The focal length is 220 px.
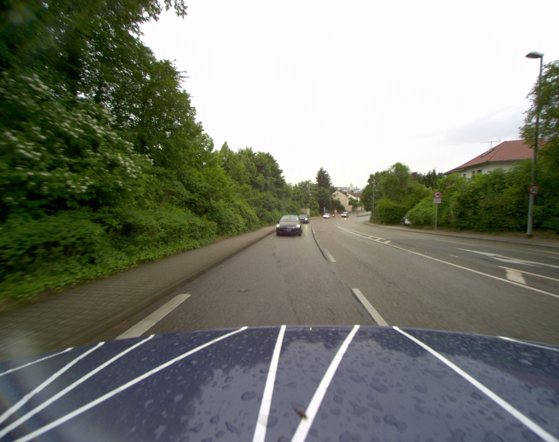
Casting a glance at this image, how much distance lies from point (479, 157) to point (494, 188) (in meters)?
20.9

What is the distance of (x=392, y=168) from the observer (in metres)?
37.9

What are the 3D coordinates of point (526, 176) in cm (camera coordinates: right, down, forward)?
(1471, -264, 1259)

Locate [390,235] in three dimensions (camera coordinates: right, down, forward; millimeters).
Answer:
(9246, 1162, 17895)

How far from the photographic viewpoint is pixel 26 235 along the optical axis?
146 inches

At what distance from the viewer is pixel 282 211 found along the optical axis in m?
34.2

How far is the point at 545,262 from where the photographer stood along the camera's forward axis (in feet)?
24.1

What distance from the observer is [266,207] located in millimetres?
25949

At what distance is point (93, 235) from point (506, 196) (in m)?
20.7

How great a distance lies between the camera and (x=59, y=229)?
4.23 meters

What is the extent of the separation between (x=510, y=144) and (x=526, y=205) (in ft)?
78.6

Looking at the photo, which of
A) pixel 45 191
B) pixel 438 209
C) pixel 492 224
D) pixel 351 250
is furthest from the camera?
pixel 438 209

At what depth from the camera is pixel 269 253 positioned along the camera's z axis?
917 centimetres

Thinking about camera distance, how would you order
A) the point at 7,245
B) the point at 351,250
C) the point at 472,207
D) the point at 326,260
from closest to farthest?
the point at 7,245 < the point at 326,260 < the point at 351,250 < the point at 472,207

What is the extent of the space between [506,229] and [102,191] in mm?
21053

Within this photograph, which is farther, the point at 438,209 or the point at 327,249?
the point at 438,209

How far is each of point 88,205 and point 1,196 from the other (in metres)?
1.71

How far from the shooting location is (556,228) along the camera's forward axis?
1119 centimetres

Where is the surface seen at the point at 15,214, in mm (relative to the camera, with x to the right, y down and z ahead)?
(-4856, -128, 4107)

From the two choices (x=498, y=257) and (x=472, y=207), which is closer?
(x=498, y=257)

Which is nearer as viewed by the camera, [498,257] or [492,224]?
[498,257]

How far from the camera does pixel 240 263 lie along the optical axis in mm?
7241

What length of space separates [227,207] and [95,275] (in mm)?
9582
